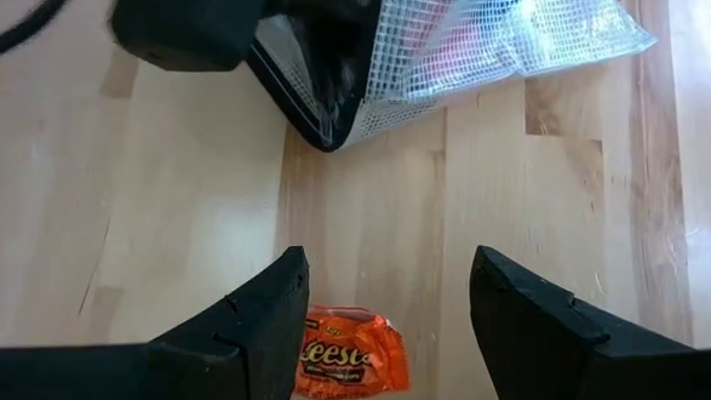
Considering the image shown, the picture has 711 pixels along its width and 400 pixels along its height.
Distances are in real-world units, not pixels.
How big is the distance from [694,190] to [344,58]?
0.215m

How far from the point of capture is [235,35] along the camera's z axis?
120 mm

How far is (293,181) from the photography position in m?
0.222

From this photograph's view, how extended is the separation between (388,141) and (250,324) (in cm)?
17.6

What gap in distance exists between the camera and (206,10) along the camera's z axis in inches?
4.49

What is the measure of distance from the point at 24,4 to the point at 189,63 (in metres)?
0.194

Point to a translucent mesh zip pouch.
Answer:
(482,32)

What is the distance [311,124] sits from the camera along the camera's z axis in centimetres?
21.8

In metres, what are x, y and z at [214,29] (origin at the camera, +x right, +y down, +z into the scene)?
(-0.041, -0.050, 0.116)

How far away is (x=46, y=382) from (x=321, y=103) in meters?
0.187

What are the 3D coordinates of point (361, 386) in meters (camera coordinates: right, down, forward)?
(0.003, 0.090, 0.189)

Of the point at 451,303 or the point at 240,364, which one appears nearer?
the point at 240,364

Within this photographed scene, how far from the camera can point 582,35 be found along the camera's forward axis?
0.238 m

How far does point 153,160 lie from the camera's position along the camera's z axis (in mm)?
223

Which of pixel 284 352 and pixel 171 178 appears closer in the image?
pixel 284 352

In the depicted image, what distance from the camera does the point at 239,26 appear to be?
120mm

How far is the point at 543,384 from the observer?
0.226 ft

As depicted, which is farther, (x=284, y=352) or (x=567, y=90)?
(x=567, y=90)
